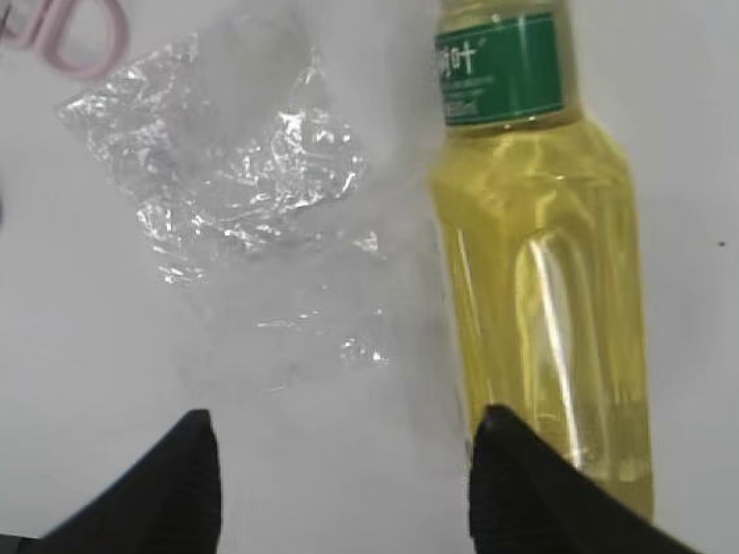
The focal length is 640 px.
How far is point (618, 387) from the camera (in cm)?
20.6
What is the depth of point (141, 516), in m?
0.081
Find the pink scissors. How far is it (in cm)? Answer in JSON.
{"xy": [44, 32], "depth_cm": 22.9}
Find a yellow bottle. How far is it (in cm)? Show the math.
Pixel: (531, 184)
Endpoints: (448, 265), (638, 253)
Apparent size = √((638 − 448)² + (265 − 253)²) = 190 px
True size ≈ 5.8 cm
Depth = focal length × true size ÷ apparent size = 640 × 5.8 ÷ 190 = 19.5 cm
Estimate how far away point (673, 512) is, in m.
0.285
